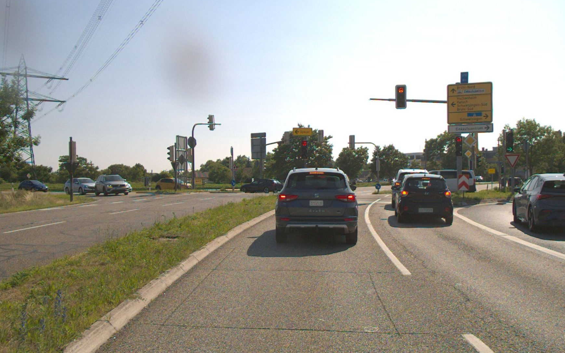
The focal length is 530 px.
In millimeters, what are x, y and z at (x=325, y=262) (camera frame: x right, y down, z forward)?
(740, 1408, 8999)

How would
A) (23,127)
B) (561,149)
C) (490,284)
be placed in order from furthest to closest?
(561,149), (23,127), (490,284)

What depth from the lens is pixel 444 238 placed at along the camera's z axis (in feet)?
40.8

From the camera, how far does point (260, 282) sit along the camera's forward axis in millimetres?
7352

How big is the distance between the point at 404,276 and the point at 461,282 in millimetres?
838

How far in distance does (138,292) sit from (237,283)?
5.04 feet

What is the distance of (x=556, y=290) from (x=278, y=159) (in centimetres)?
6867

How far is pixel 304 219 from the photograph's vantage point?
10.8 metres

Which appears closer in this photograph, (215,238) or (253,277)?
(253,277)

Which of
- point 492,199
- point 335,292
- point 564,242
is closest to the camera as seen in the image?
point 335,292

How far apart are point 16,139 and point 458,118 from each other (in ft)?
76.0

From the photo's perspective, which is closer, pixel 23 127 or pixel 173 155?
pixel 23 127

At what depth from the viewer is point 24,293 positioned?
19.6 feet

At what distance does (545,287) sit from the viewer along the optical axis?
23.5ft

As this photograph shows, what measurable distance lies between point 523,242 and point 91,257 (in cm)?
914

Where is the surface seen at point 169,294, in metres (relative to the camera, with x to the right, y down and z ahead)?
(-1.43, 1.41, 6.64)

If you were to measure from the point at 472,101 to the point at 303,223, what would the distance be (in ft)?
74.5

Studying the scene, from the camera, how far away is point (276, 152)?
252ft

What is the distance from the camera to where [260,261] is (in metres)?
9.13

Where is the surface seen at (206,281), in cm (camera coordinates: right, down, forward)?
(-108, 142, 750)

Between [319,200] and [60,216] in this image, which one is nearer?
[319,200]

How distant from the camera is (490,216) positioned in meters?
18.7

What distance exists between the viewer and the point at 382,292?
6851 millimetres
